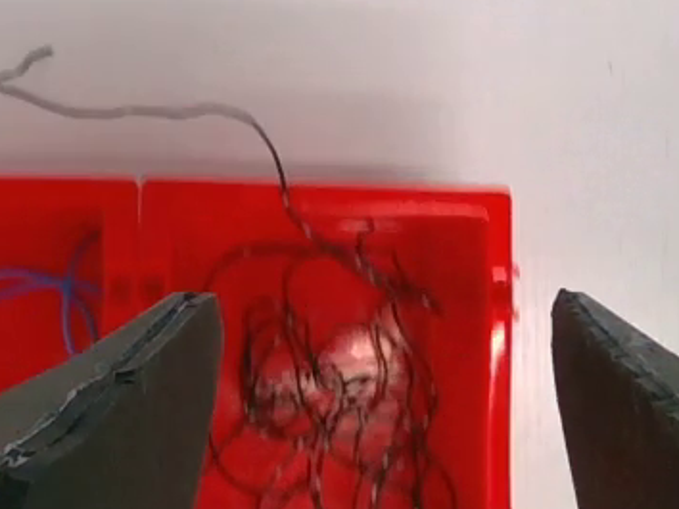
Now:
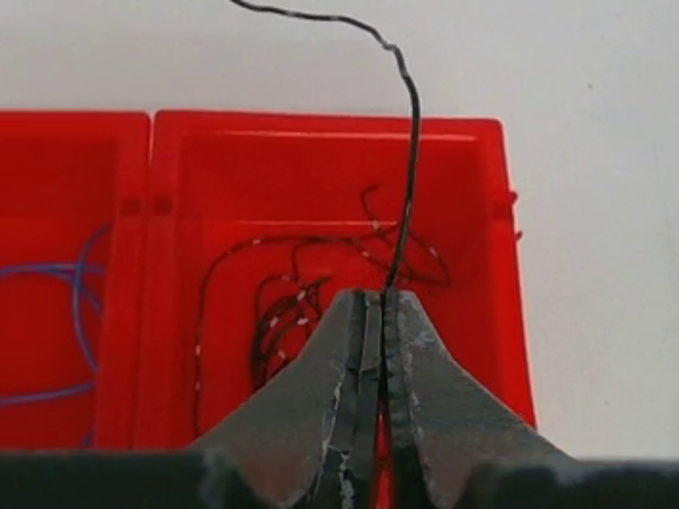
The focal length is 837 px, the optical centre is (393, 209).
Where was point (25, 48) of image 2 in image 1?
out of view
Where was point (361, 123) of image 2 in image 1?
[364, 195]
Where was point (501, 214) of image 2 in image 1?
[500, 295]
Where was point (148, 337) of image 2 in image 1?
hidden
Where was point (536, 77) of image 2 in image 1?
[553, 54]
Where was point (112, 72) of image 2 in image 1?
[88, 38]
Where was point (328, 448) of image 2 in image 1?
on the gripper
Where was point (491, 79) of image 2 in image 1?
[505, 56]
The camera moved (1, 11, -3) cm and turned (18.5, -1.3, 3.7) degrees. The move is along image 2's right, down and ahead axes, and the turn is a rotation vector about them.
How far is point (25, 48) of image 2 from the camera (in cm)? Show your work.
In image 1: out of view, so can't triangulate
Depth ≈ 36.7 cm
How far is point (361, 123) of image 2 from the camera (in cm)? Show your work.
In image 1: (364, 195)
Lens distortion: small
Without the rotation = (364, 195) rotated by (-18.5, 1.3, -3.7) degrees = (390, 475)
Parallax in y = 475 - 123 = 352 px
Pixels from centre = 475 - 209 = 266 px
Depth = (focal length × move down - pixels from centre × move ahead) / parallax = (837 × 11 - 266 × (-3)) / 352 = (9207 - (-798)) / 352 = 10005 / 352 = 28.4 cm
